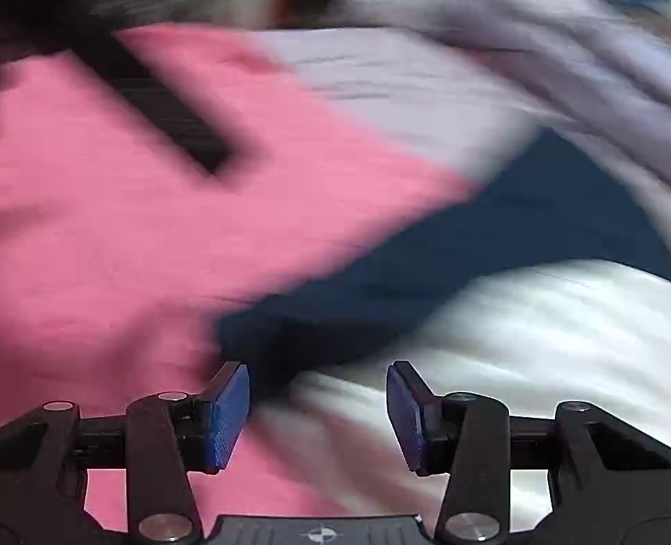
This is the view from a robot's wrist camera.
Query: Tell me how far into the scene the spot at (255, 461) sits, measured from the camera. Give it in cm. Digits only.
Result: 20.5
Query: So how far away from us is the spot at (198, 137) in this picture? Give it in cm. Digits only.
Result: 15.7
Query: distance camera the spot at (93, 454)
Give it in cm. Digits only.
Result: 8.1
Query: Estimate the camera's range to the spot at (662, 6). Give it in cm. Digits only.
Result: 216.0
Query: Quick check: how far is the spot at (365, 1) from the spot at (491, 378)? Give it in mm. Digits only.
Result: 977
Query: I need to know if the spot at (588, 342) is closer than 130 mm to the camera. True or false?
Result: false
